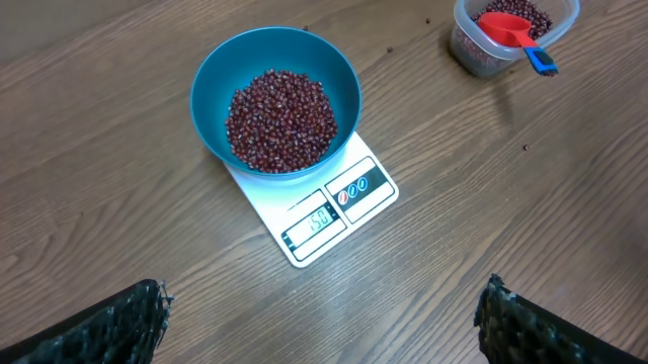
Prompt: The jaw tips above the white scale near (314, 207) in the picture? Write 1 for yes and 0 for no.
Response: 0

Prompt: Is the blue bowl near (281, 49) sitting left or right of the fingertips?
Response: left

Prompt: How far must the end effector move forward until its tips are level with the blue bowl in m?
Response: 0.326

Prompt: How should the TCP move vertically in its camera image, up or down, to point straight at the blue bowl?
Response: up

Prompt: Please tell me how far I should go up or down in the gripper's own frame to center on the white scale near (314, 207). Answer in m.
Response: down: 0.118

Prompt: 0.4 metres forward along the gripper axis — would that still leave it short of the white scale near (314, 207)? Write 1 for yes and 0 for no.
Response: 0

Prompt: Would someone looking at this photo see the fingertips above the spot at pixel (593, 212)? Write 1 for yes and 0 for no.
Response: 0

